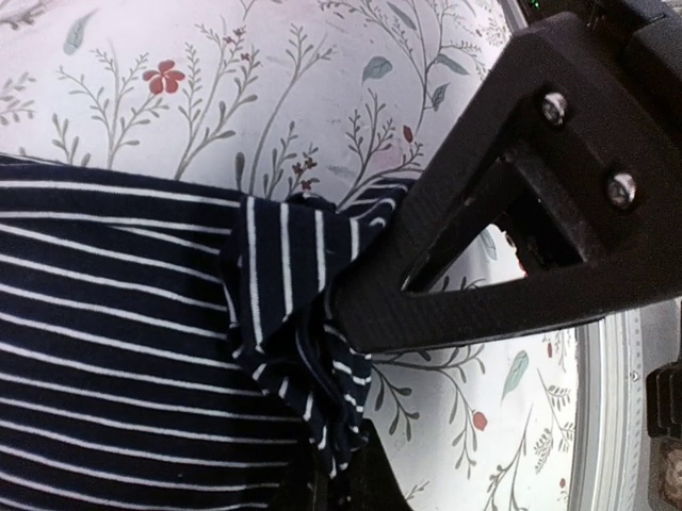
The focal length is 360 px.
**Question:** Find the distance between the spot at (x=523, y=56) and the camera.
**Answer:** The camera is 0.06 meters from the spot at (x=523, y=56).

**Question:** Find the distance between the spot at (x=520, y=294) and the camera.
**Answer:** The camera is 0.06 meters from the spot at (x=520, y=294).

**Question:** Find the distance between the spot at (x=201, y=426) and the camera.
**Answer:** The camera is 0.09 meters from the spot at (x=201, y=426).

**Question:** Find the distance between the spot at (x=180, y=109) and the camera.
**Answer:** The camera is 0.10 meters from the spot at (x=180, y=109).

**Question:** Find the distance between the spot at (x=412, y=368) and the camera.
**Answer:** The camera is 0.12 meters from the spot at (x=412, y=368).

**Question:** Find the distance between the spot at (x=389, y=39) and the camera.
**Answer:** The camera is 0.16 meters from the spot at (x=389, y=39).

